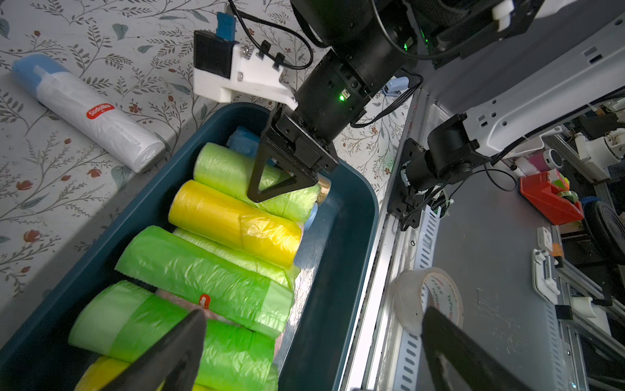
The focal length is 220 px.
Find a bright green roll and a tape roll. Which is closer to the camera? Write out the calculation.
Bright green roll: pixel (159, 258), depth ≈ 18.1 cm
Tape roll: pixel (413, 281), depth ≈ 33.5 cm
Comparison: 18.1 < 33.5
Closer to the camera: bright green roll
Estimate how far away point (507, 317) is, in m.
0.44
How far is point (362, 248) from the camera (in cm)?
28.8
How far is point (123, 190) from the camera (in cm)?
25.9
